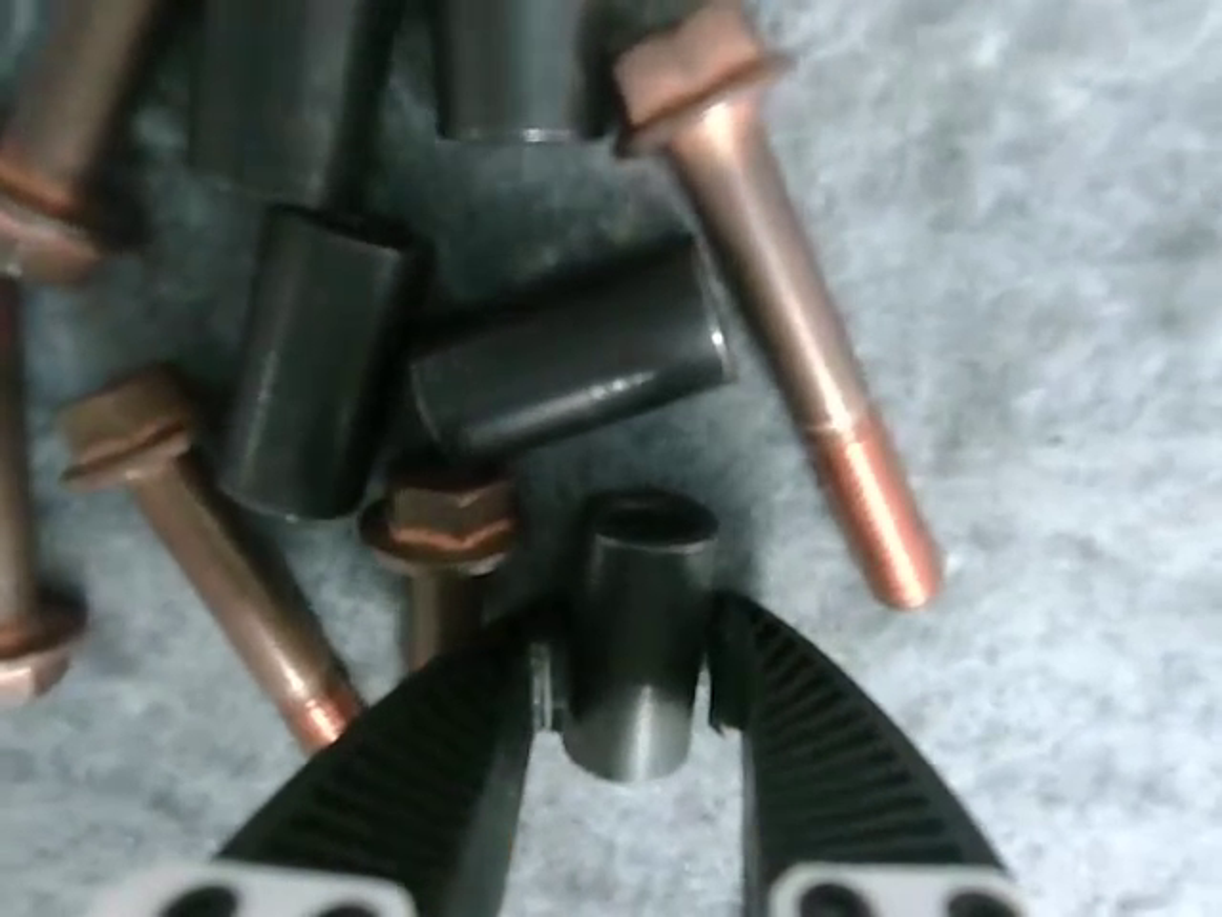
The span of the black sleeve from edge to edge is 2.1 cm.
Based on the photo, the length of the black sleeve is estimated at 4.2 cm.
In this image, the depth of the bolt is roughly 11.5 cm.
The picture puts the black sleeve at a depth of 11.3 cm.
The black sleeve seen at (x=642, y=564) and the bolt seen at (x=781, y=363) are 3.3 cm apart.
